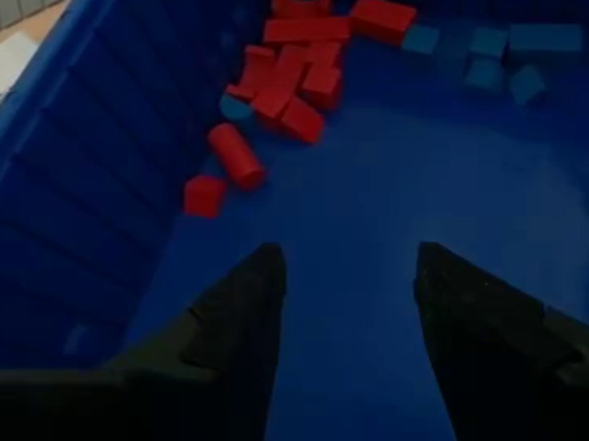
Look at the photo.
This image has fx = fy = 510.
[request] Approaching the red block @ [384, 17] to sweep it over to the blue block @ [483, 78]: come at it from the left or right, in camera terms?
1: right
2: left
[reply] 2
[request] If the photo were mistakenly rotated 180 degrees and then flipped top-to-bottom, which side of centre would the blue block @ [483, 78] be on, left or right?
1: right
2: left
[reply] 2
